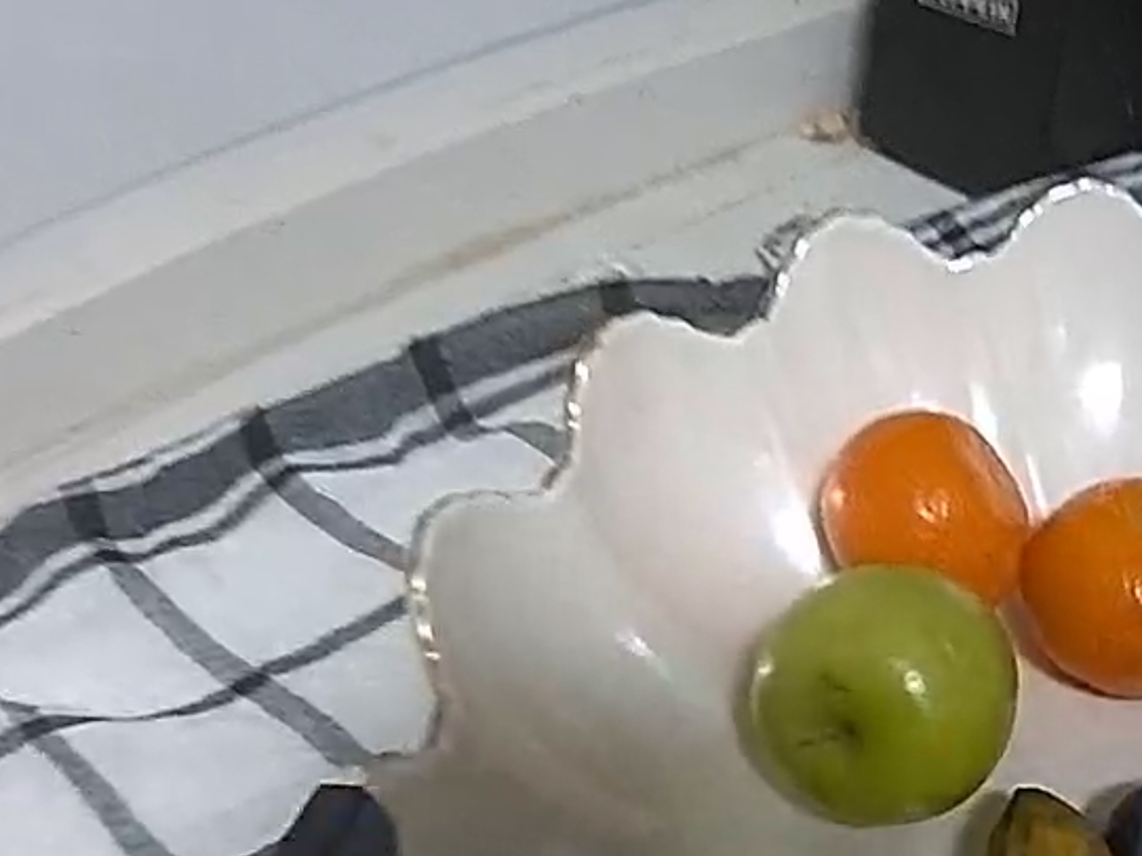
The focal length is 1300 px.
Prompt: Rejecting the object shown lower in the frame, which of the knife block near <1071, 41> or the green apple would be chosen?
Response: the knife block

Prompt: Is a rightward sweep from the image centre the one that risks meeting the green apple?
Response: yes

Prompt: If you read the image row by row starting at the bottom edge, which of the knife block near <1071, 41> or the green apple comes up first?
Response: the green apple

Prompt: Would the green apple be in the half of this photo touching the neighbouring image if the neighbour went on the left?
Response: no

